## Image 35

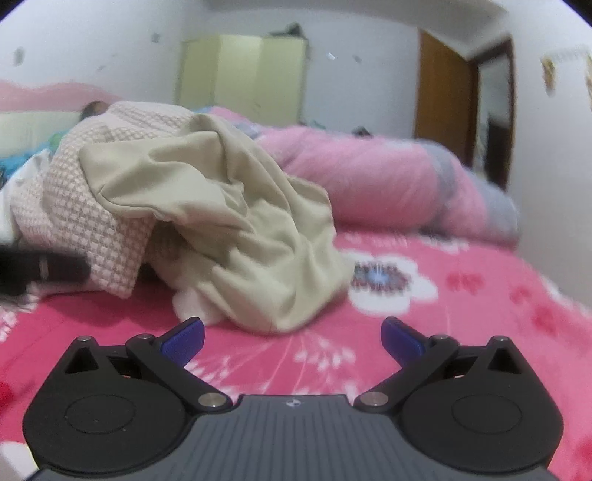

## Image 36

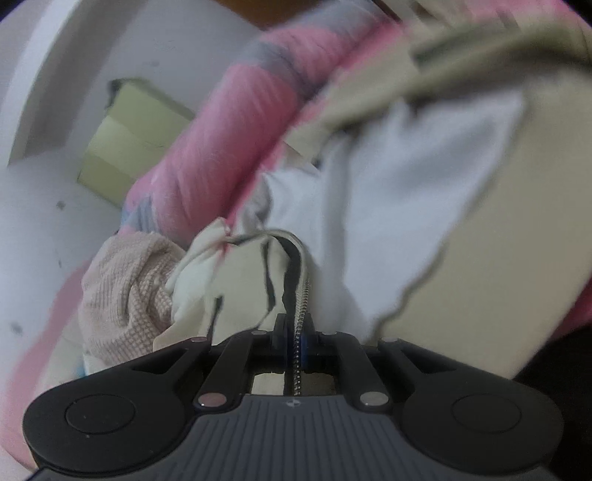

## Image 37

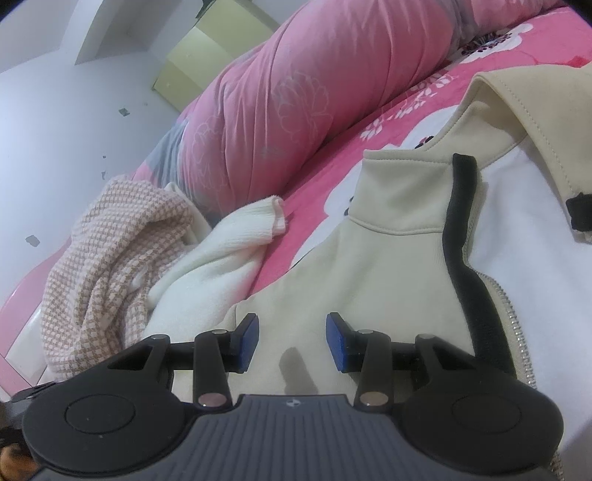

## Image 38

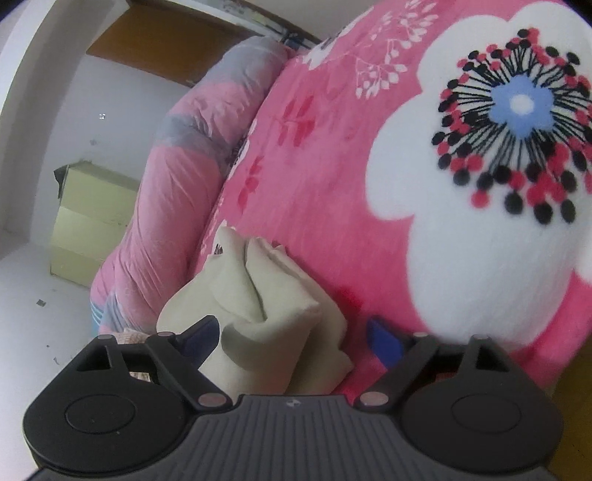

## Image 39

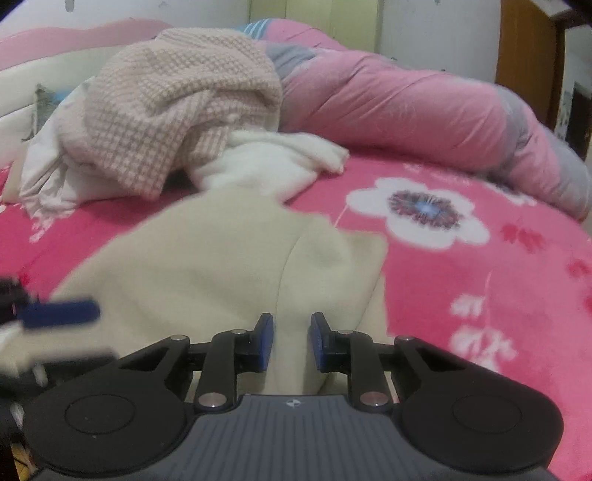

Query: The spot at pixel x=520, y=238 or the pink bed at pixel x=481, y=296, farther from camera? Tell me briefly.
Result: The spot at pixel x=520, y=238 lies farther out.
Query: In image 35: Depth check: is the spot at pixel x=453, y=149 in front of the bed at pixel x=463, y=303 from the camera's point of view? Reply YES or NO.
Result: NO
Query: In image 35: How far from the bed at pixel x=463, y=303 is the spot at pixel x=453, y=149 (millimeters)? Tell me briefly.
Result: About 2261mm.
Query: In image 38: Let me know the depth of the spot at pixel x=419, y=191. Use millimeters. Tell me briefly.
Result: 153mm from the camera.
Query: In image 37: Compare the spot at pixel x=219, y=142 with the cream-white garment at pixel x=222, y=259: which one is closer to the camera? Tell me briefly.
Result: Looks like the cream-white garment at pixel x=222, y=259.
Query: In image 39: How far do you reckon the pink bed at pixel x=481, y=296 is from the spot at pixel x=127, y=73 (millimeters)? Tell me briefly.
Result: Just about 545mm.
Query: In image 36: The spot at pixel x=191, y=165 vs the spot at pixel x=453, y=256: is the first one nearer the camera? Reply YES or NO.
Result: NO
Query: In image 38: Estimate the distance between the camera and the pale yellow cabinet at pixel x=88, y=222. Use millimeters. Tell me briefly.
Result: Depth: 1870mm.
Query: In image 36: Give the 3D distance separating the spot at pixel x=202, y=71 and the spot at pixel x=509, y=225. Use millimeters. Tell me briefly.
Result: They're about 2554mm apart.
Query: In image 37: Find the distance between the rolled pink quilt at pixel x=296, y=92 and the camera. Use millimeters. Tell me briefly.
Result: Looks like 367mm.
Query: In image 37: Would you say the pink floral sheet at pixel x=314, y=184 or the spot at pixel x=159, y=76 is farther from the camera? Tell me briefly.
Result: I'd go with the spot at pixel x=159, y=76.
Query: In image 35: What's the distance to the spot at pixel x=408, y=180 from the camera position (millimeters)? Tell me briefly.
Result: It's 683mm away.
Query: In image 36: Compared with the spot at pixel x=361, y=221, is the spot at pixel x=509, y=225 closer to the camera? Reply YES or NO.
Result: YES
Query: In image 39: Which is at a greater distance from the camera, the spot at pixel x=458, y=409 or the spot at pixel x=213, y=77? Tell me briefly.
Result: The spot at pixel x=213, y=77 sits farther back.
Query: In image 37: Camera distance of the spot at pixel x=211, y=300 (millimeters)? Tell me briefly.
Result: Roughly 294mm from the viewpoint.
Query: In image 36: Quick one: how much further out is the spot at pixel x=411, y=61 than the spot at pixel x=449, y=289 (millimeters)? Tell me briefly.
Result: The spot at pixel x=411, y=61 is farther by 76mm.
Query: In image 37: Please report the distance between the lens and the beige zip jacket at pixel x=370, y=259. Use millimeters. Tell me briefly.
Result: 157mm from the camera.
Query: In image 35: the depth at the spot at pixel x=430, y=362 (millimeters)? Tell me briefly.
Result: The camera is 72mm from the spot at pixel x=430, y=362.
